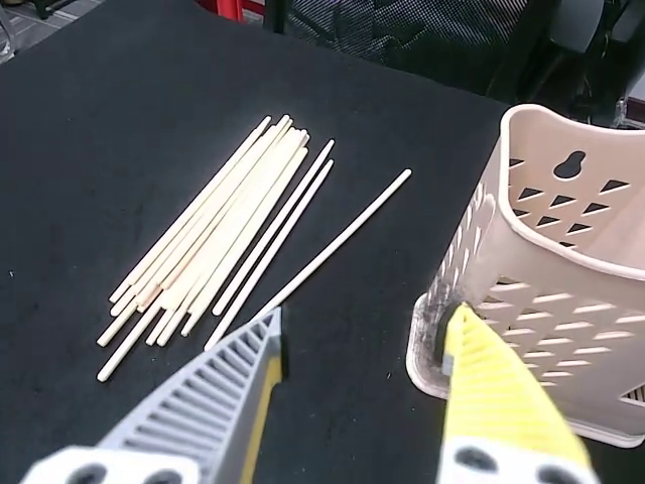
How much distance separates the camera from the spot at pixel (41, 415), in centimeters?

25.9 cm.

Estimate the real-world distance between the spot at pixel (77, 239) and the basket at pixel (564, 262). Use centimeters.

Straight line: 30.7 cm.

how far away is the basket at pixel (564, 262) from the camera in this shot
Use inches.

I'd say 6.1 in.

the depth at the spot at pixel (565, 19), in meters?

0.716 m, roughly.

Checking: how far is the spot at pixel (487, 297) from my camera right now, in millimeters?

The depth is 184 mm.

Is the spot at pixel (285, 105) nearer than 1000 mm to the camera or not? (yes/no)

Yes.

